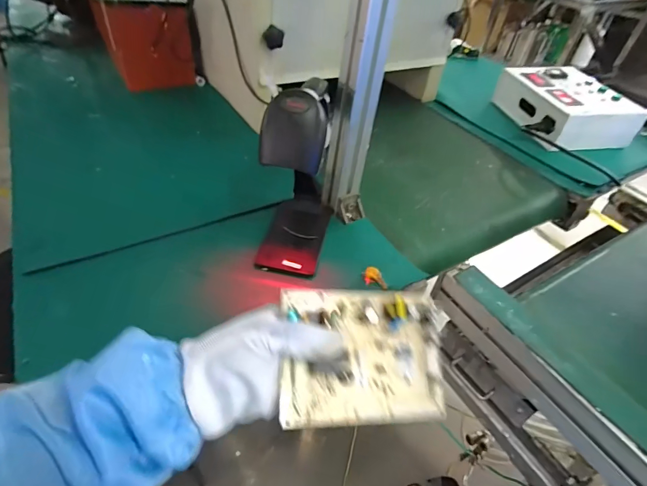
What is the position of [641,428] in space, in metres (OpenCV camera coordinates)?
(0.300, 0.175, 0.350)

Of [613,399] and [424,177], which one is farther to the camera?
[424,177]

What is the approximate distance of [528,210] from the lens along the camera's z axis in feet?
2.063

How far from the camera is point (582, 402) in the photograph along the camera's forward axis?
1.198ft

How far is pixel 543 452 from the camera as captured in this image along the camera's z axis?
1.466ft

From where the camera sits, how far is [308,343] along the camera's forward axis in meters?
0.263

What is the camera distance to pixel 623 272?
51.2 cm

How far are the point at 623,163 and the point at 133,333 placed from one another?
37.40 inches

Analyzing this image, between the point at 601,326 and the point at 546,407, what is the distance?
0.121 metres

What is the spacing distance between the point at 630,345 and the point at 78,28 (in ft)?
4.705

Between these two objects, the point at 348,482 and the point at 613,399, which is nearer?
the point at 613,399

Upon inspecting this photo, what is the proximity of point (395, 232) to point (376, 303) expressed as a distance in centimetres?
26.1

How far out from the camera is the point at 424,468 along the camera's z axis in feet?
3.849

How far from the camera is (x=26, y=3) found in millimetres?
1177

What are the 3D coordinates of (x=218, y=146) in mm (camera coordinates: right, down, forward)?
(-297, -274, 1051)

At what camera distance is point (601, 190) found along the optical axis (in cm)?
68.5

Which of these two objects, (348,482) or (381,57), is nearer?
(381,57)

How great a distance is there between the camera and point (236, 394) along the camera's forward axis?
27.0 cm

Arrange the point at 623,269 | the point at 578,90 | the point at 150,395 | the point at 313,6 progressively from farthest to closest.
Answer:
the point at 578,90 > the point at 313,6 > the point at 623,269 > the point at 150,395

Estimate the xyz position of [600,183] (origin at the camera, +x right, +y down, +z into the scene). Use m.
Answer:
(0.509, -0.110, 0.681)

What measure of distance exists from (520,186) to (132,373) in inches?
27.10

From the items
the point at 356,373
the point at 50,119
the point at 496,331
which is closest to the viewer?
the point at 356,373

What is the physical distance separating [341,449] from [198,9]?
1.284 meters
